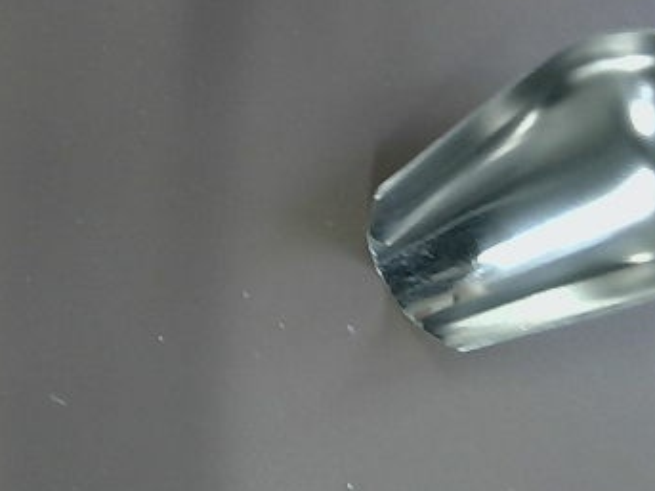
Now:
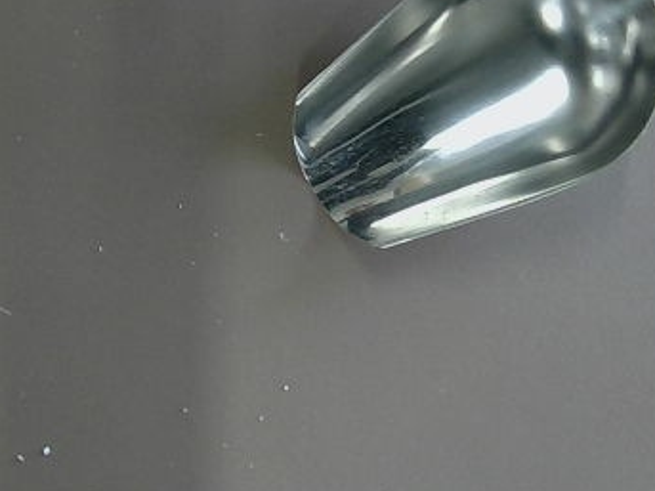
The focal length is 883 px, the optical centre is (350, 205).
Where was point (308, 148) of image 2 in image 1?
[383, 246]
